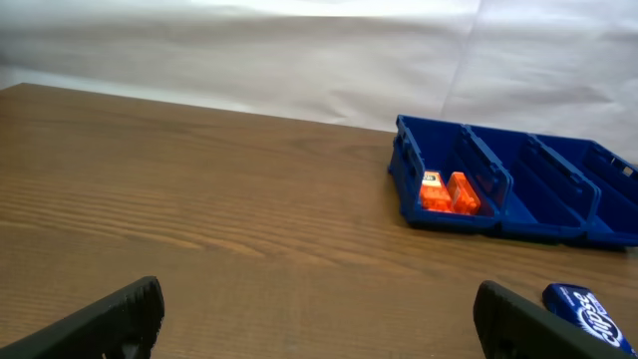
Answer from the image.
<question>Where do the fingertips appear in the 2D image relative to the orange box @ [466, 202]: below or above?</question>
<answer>Below</answer>
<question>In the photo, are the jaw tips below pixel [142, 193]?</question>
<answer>Yes</answer>
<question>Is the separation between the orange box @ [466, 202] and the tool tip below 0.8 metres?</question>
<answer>Yes</answer>
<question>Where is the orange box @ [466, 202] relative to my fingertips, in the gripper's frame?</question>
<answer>Right by 0.160 metres; down by 0.114 metres; forward by 0.259 metres</answer>
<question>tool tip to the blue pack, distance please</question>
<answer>About 0.304 metres</answer>
